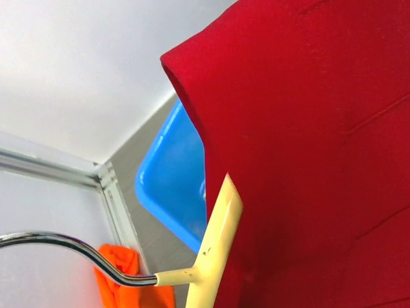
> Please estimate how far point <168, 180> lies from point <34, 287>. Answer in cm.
24.3
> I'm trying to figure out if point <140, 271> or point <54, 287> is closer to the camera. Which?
point <54, 287>
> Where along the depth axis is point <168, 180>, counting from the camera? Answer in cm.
49.5
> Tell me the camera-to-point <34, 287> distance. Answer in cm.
38.2
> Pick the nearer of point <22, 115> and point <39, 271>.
point <39, 271>
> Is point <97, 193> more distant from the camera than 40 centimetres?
Yes
